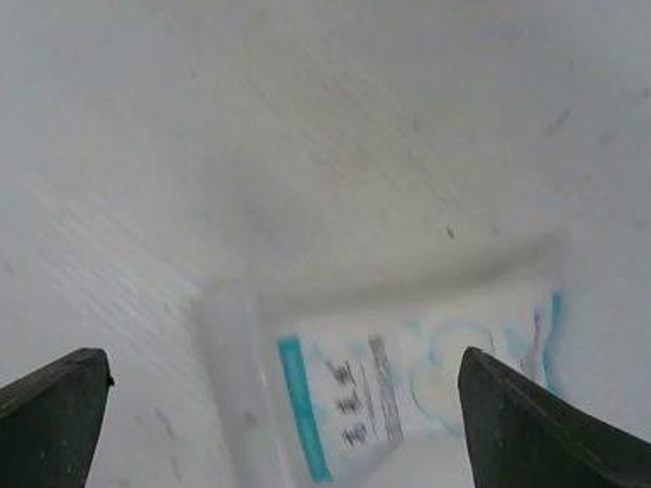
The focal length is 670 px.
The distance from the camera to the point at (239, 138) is 289 millimeters.
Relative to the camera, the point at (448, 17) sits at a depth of 288 millimeters.
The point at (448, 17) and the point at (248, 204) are 116 millimeters apart.
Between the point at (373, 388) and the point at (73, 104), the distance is 172 millimeters.
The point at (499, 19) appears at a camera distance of 290 millimeters.
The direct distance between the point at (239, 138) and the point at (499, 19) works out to 122 millimeters.
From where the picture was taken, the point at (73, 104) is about 281 millimeters away.
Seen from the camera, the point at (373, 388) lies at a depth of 259 millimeters.
